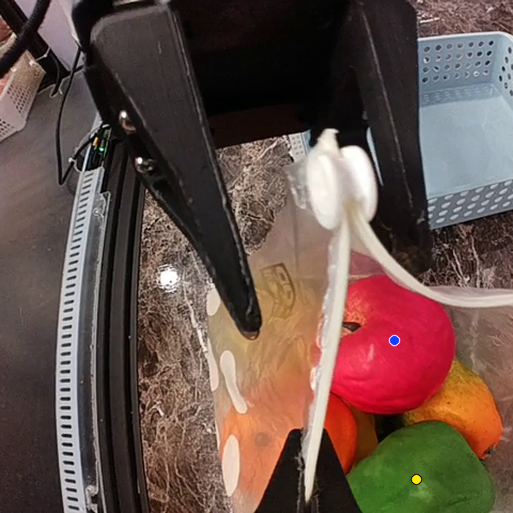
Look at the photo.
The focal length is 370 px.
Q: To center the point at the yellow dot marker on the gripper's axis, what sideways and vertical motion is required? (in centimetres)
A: I'd say 4.6 cm to the right and 5.7 cm down.
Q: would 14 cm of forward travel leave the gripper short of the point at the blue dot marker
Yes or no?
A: no
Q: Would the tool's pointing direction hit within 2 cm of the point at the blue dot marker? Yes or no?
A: no
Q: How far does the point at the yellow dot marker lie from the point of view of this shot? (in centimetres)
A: About 13.4 cm from the camera.
